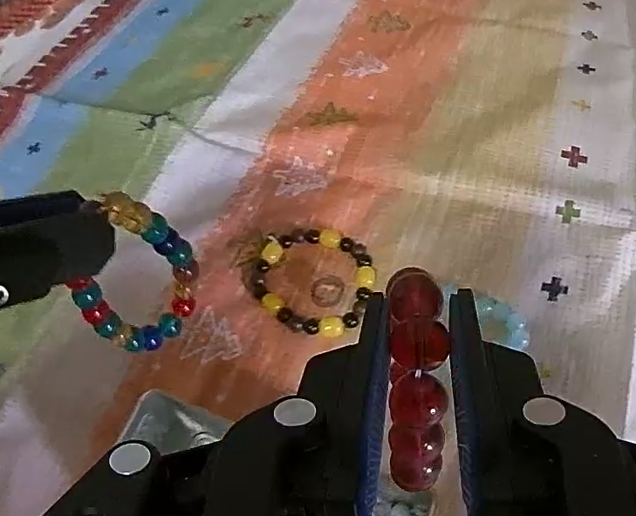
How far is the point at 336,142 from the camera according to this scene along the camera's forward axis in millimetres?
402

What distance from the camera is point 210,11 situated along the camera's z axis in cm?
53.8

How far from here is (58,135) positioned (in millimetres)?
461

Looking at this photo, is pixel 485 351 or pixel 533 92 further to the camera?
pixel 533 92

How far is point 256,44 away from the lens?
48.5 cm

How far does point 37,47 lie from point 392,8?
1.460 feet

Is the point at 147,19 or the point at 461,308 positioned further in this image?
the point at 147,19

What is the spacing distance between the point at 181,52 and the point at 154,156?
0.147 meters

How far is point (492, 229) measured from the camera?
334 millimetres

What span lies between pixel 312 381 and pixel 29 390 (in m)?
0.298

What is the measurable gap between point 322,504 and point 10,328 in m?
0.354

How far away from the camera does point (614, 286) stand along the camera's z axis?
29.2cm

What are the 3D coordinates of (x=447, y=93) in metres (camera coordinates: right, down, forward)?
(0.104, -0.133, 0.412)

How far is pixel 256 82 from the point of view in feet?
1.488

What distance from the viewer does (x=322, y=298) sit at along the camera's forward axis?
1.097 feet

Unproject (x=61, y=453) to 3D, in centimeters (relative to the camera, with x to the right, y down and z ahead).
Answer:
(-16.1, 12.2, 28.8)

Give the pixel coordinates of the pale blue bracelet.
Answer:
[504,322]

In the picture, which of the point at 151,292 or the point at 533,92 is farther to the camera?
the point at 533,92
